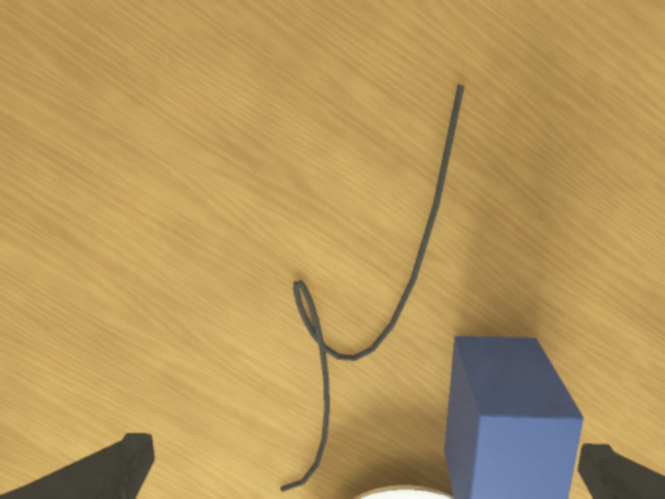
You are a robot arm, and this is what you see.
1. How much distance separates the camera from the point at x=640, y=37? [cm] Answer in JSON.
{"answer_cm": 33.7}
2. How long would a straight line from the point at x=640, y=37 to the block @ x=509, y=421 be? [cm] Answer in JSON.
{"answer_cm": 24.3}
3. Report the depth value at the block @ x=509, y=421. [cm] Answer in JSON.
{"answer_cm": 32.4}
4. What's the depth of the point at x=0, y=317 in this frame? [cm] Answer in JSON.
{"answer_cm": 42.5}
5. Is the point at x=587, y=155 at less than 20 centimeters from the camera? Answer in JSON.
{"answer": false}
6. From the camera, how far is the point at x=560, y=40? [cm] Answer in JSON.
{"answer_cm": 33.9}
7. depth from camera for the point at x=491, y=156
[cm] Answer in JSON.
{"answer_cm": 36.6}
